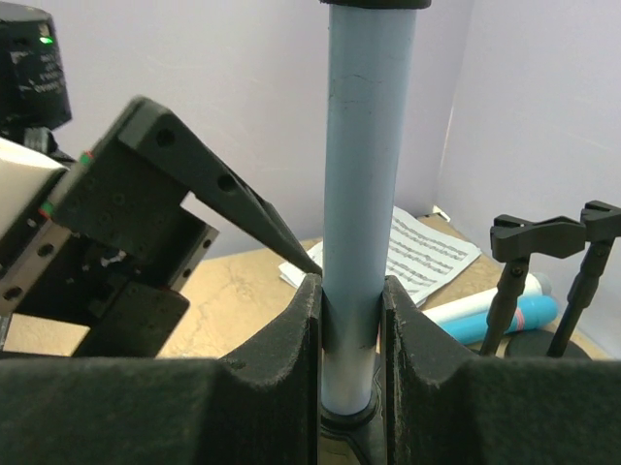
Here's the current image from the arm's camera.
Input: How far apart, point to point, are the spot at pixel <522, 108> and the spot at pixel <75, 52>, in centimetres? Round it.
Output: About 61 cm apart.
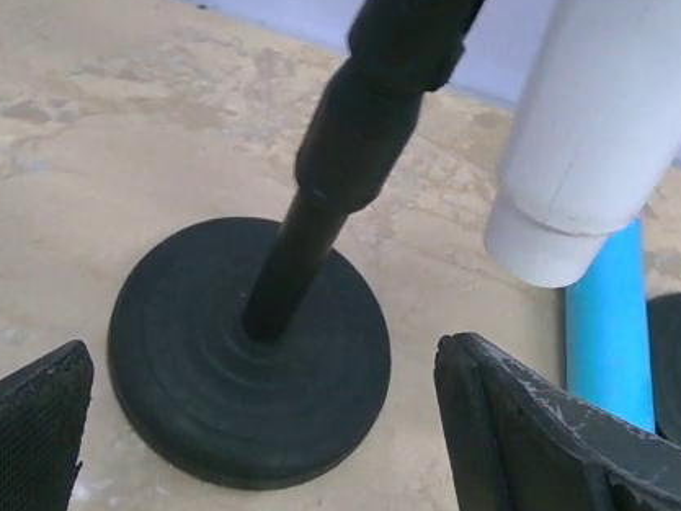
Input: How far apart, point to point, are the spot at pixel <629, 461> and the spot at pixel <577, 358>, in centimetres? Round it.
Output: About 22 cm apart.
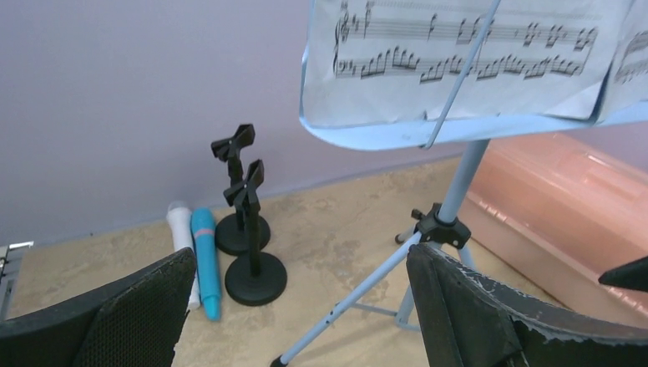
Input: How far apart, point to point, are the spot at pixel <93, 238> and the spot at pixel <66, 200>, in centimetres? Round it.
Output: About 9 cm apart.
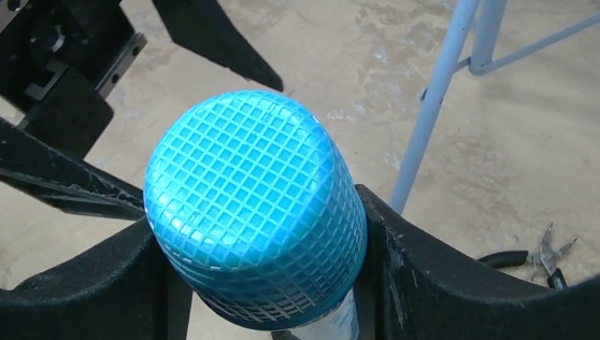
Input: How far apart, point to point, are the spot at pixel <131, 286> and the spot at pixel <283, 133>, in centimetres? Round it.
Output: About 4 cm apart.
